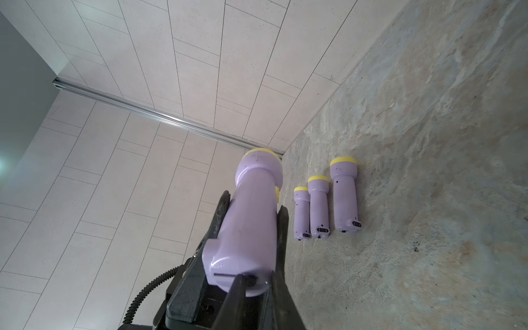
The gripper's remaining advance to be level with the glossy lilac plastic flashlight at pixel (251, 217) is 3 cm.
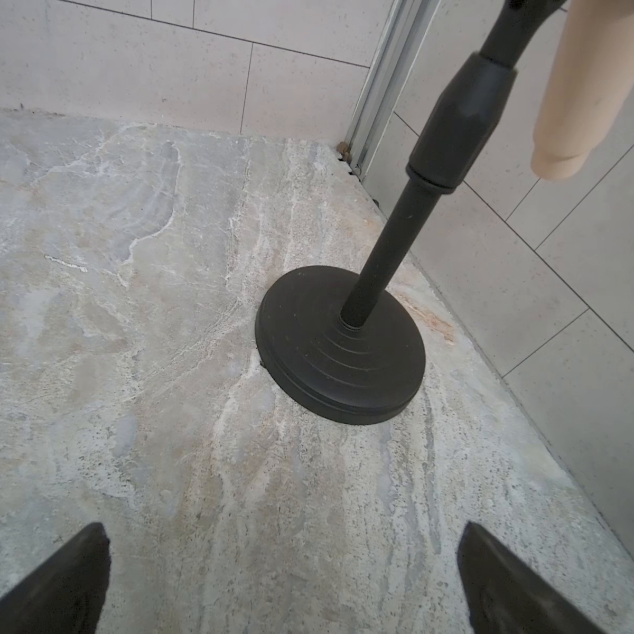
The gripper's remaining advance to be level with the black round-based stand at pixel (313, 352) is 13 cm.
